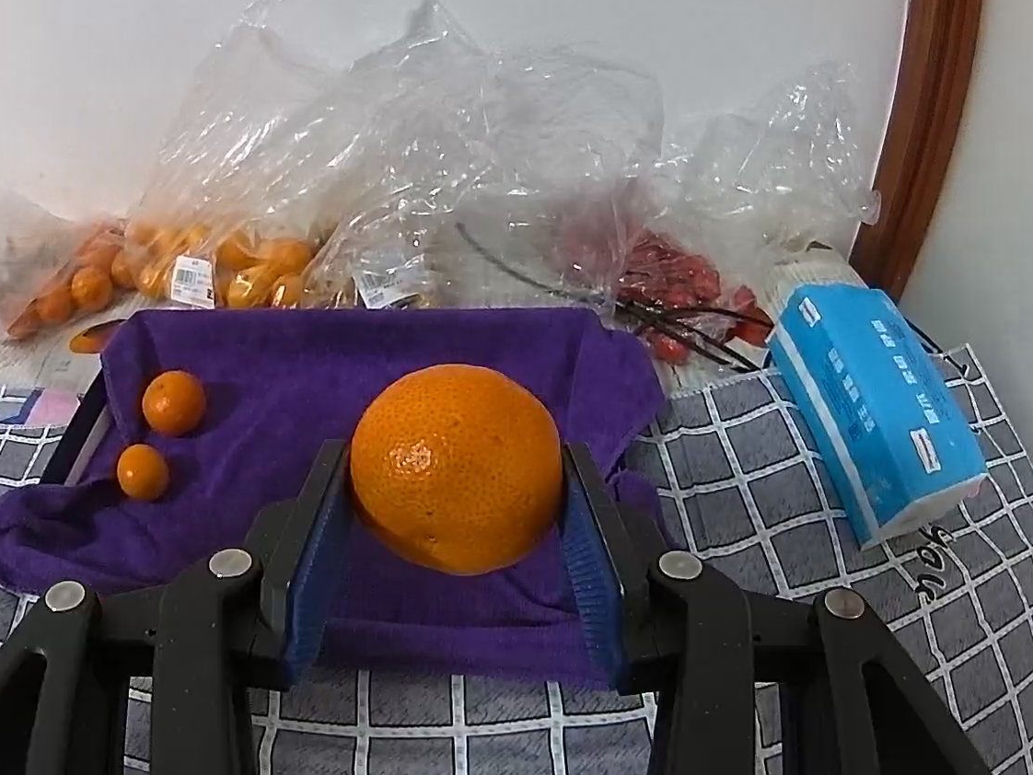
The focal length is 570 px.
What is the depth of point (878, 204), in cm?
35.1
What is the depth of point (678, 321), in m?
0.359
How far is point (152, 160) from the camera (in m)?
0.456
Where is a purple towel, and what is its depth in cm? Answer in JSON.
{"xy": [288, 382], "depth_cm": 35.5}
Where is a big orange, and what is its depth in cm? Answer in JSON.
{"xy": [457, 452], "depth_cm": 9.5}
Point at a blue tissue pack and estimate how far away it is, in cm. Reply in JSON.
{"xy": [897, 448], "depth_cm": 21.3}
